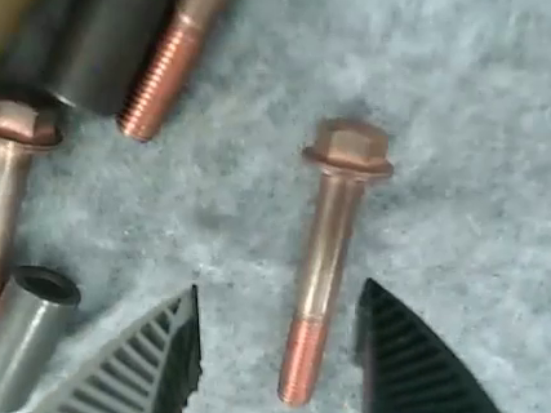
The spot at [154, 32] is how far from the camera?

About 12.5 centimeters.

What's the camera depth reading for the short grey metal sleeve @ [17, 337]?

About 13.8 centimeters.

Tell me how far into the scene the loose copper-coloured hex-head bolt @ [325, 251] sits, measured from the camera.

About 13.9 centimeters.

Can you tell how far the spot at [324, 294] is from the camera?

About 14.2 centimeters.

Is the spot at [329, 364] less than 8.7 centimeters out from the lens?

No.

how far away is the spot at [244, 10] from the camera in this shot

About 13.3 centimeters.

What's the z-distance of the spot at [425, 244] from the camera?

About 14.6 centimeters.

